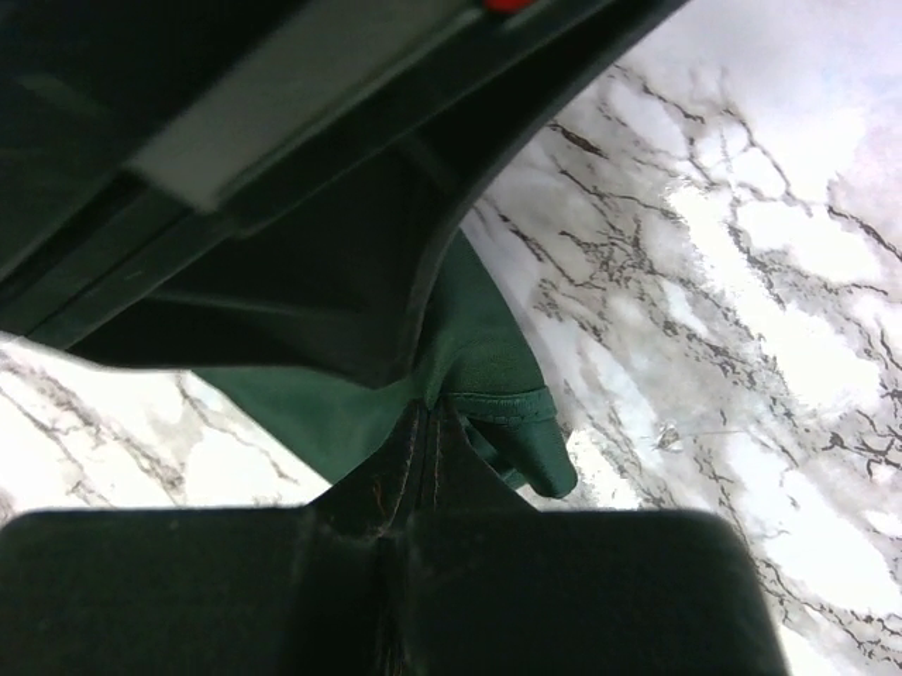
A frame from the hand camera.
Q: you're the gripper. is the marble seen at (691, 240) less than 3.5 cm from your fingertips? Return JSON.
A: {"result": false}
